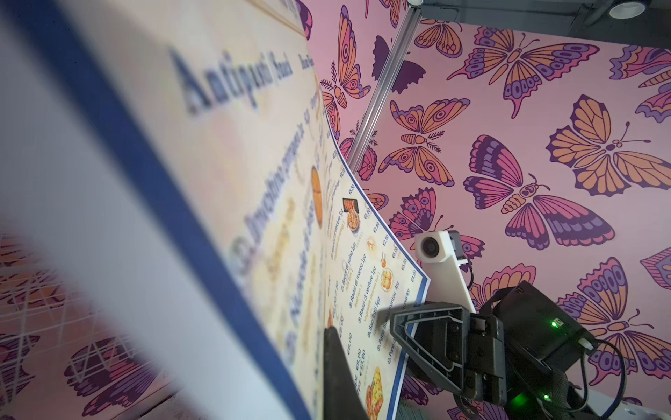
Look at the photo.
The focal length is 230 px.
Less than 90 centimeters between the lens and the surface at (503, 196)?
Yes
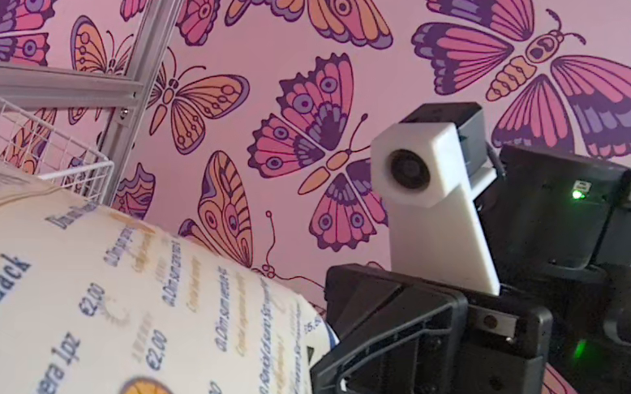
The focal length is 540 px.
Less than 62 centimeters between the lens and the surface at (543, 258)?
Yes
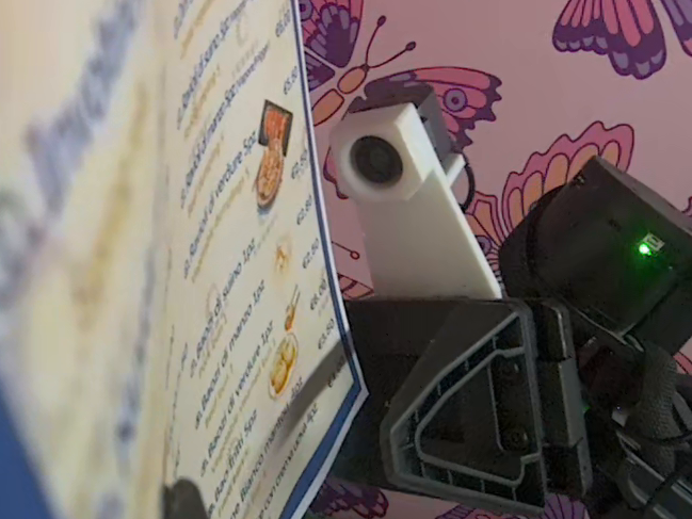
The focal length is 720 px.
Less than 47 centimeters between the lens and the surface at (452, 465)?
Yes
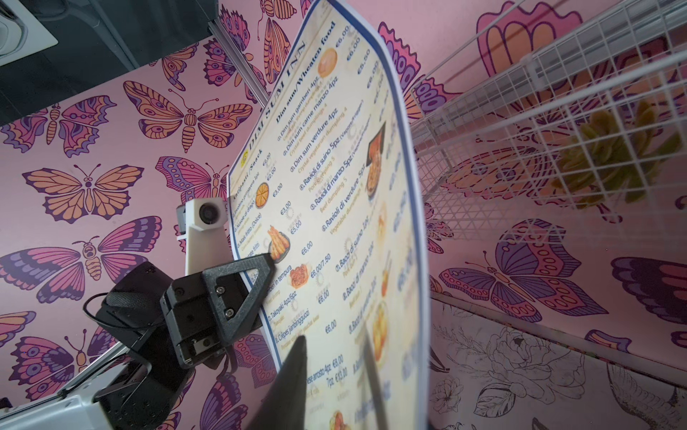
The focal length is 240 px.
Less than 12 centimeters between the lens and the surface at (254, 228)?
No
